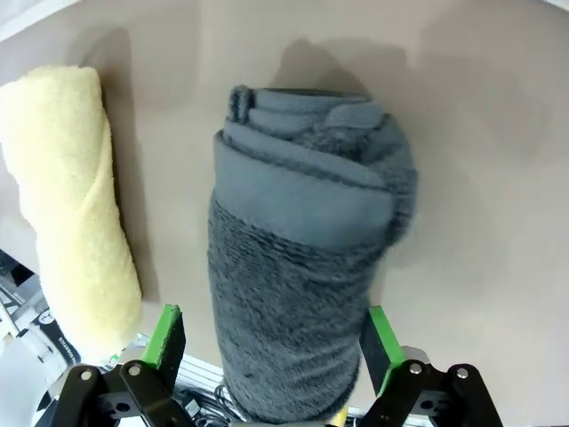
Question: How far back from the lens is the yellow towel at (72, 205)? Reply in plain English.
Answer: It's roughly 164 millimetres from the lens.

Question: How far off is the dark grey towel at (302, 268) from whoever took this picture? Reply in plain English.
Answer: It's 104 millimetres away.

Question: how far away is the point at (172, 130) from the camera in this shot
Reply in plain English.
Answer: About 180 millimetres.

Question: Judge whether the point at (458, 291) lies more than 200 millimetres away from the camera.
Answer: no

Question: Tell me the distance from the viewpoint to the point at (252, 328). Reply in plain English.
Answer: The depth is 121 millimetres.

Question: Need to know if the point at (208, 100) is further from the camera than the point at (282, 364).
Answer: yes

